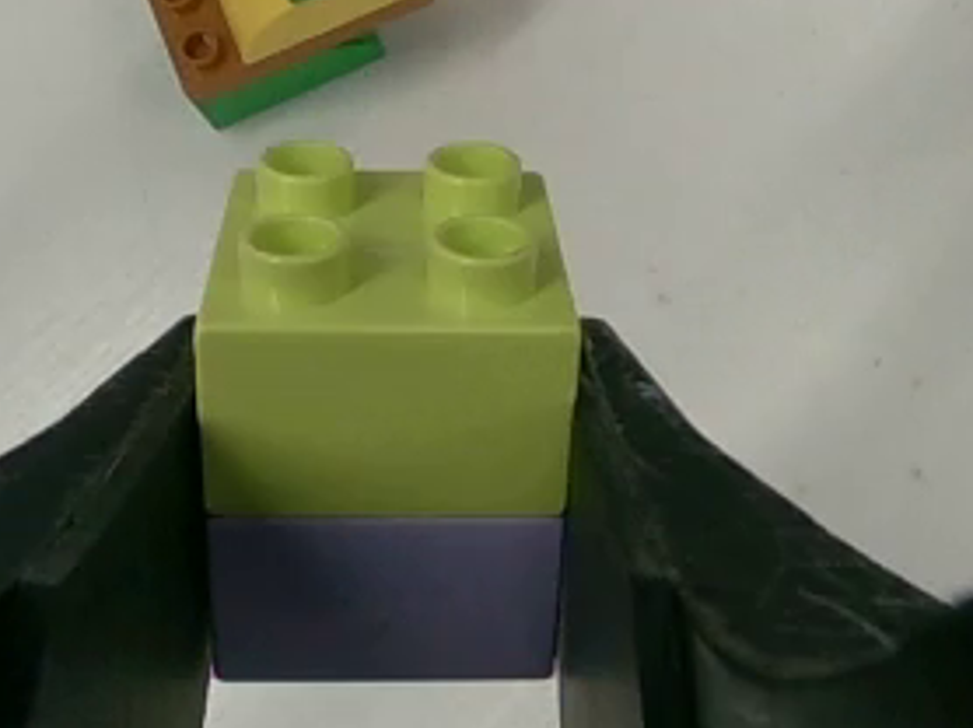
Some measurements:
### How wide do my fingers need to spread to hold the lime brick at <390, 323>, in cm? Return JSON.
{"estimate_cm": 3.0}

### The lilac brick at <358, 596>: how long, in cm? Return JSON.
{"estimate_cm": 3.0}

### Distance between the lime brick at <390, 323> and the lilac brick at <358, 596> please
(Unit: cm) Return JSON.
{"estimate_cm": 2.7}

